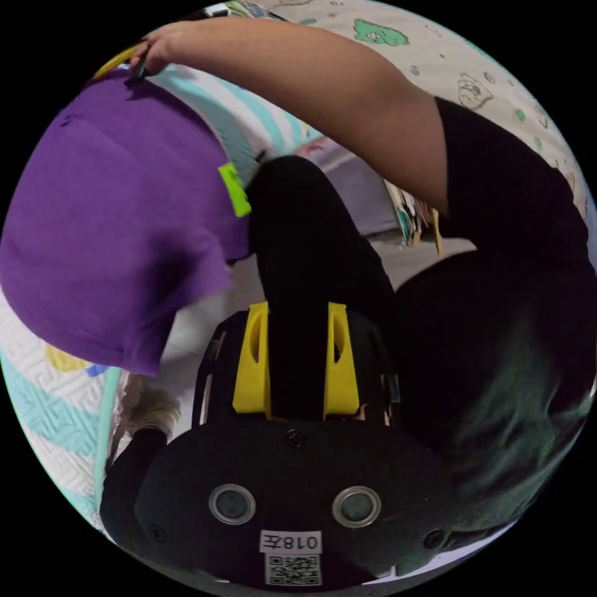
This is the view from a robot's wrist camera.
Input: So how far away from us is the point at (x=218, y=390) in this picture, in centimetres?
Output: ~6.7 centimetres
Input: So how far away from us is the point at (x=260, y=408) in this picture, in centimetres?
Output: ~6.1 centimetres
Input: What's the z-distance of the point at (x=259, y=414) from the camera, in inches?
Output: ~2.4 inches
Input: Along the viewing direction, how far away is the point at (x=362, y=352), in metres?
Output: ~0.084 metres
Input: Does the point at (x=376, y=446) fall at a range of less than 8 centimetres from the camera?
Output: Yes
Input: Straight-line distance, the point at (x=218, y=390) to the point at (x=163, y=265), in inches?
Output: ~6.1 inches
